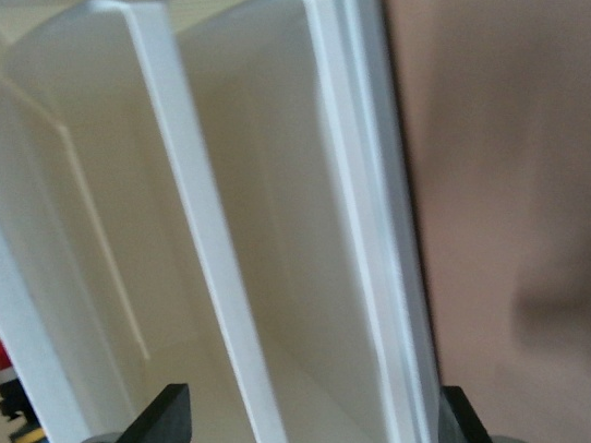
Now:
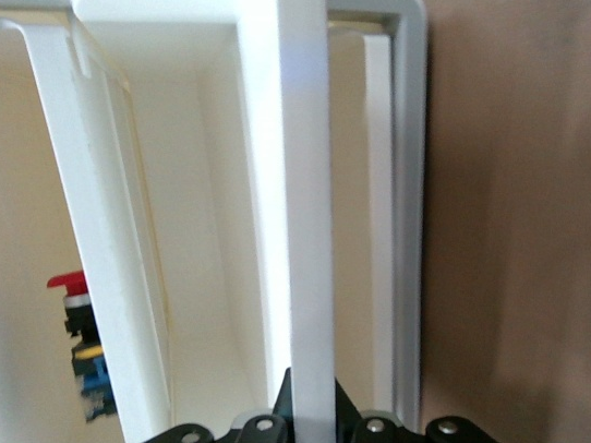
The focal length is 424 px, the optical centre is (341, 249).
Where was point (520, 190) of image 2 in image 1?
[526, 133]
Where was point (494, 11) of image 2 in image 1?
out of view
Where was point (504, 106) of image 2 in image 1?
[486, 39]
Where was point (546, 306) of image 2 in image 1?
[587, 264]
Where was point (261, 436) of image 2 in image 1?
on the gripper
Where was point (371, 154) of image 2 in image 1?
[338, 135]
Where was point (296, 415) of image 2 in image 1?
moved
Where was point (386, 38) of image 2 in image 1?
out of view
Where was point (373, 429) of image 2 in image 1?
on the gripper
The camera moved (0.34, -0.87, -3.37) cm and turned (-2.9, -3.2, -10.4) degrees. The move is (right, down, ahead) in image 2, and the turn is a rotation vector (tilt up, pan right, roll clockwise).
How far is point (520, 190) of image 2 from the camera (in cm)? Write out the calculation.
Same point in image 1: (526, 133)
Lens distortion: small
Corrected for the turn = (526, 133) rotated by (2.9, 3.2, 10.4) degrees = (578, 145)
Disparity in x = 578 − 520 = 58 px
Pixels from centre = 578 − 341 = 237 px
Depth = (focal length × move right − pixels from centre × move ahead) / disparity = (424 × 0.34 − 237 × (-3.37)) / 58 = (144.16 − (-798.69)) / 58 = 942.85 / 58 = 16.3 cm
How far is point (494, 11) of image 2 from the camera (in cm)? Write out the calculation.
Same point in image 1: out of view, so can't triangulate
Depth ≈ 16.1 cm
